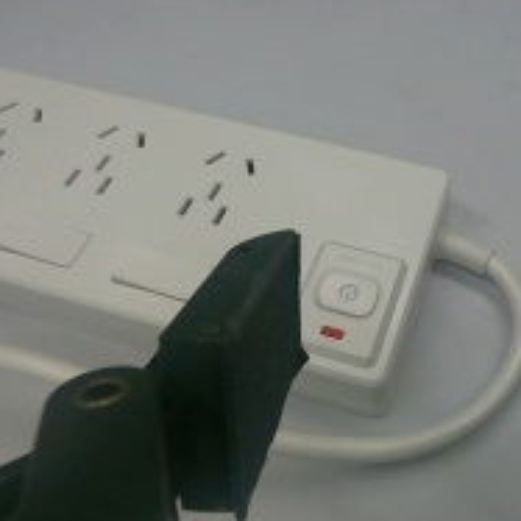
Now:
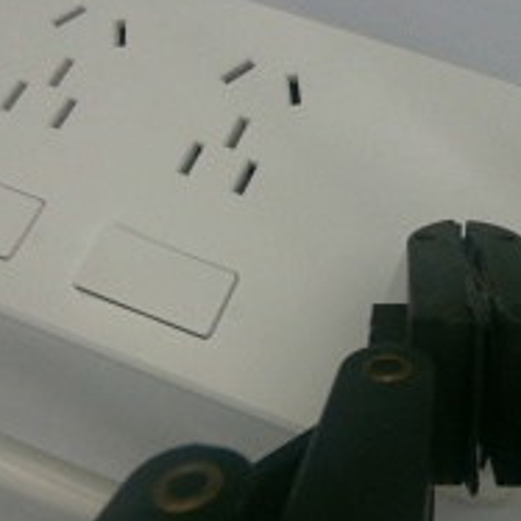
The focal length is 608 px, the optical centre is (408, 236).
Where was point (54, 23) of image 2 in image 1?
[98, 137]
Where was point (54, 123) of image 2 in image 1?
[98, 192]
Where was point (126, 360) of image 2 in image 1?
[143, 320]
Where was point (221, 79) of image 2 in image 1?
[204, 162]
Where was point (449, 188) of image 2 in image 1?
[346, 215]
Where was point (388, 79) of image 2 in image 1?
[309, 158]
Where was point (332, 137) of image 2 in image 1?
[274, 191]
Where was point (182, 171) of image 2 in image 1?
[179, 213]
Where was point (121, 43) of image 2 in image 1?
[141, 145]
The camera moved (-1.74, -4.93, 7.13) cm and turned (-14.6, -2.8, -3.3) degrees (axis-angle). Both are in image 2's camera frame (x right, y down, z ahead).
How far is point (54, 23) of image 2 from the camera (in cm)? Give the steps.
Same point in image 1: (98, 137)
Lens distortion: small
Without the rotation = (98, 137) rotated by (14.6, 2.8, 3.3) degrees = (122, -47)
Parallax in y = -47 − 23 = -70 px
Pixels from centre = -47 − 236 = -283 px
Depth = (focal length × move down − pixels from centre × move ahead) / parallax = (608 × (-4.93) − (-283) × 7.13) / (-70) = (-2997.44 − (-2017.79)) / (-70) = -979.65 / (-70) = 14.0 cm
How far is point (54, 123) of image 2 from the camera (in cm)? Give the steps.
Same point in image 1: (98, 192)
Lens distortion: small
Without the rotation = (98, 192) rotated by (14.6, 2.8, 3.3) degrees = (126, 15)
Parallax in y = 15 − 123 = -108 px
Pixels from centre = 15 − 236 = -221 px
Depth = (focal length × move down − pixels from centre × move ahead) / parallax = (608 × (-4.93) − (-221) × 7.13) / (-108) = (-2997.44 − (-1575.73)) / (-108) = -1421.71 / (-108) = 13.2 cm
